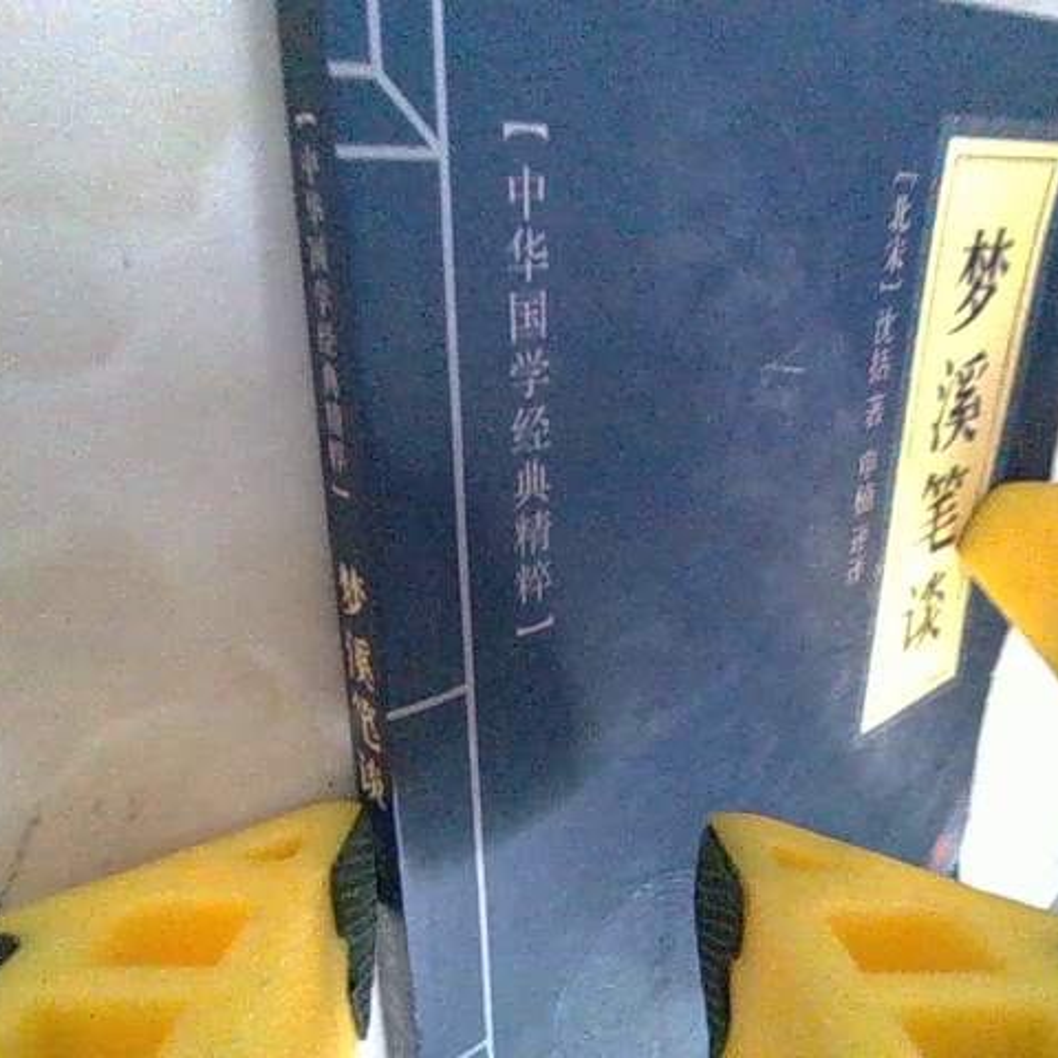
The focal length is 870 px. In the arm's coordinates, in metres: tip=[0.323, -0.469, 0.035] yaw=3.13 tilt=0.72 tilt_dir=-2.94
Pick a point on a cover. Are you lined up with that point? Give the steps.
Cover: at (682, 439)
Going straight down, the gripper lands at: (510, 829)
Offset right in the picture ≈ 0.024 m
Offset up in the picture ≈ 0.042 m
Picture right, in the arm's axes = (cos(yaw), sin(yaw)) = (cos(3.13), sin(3.13)) = (-1.000, 0.012)
Picture up, in the arm's axes = (-sin(yaw), cos(yaw)) = (-0.012, -1.000)
Move = offset right × picture right + offset up × picture up = 0.024 × (-1.000, 0.012) + 0.042 × (-0.012, -1.000) = (-0.025, -0.042) m
Goal = tip + move = (0.323, -0.469) + (-0.025, -0.042) = (0.298, -0.511) m
Length of the move = √((-0.025)² + (-0.042)²) = 0.049 m
Lined up (within 0.02 m)? 0.049 ≥ 0.02, so no
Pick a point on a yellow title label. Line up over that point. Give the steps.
Yellow title label: at (955, 419)
Going straight down, the gripper lands at: (510, 829)
Offset right in the picture ≈ 0.086 m
Offset up in the picture ≈ 0.038 m
Picture right, in the arm's axes = (cos(yaw), sin(yaw)) = (cos(3.13), sin(3.13)) = (-1.000, 0.012)
Picture up, in the arm's axes = (-sin(yaw), cos(yaw)) = (-0.012, -1.000)
Move = offset right × picture right + offset up × picture up = 0.086 × (-1.000, 0.012) + 0.038 × (-0.012, -1.000) = (-0.086, -0.037) m
Goal = tip + move = (0.323, -0.469) + (-0.086, -0.037) = (0.237, -0.506) m
Length of the move = √((-0.086)² + (-0.037)²) = 0.094 m
Already lined up (within 0.02 m)? 0.094 ≥ 0.02, so no
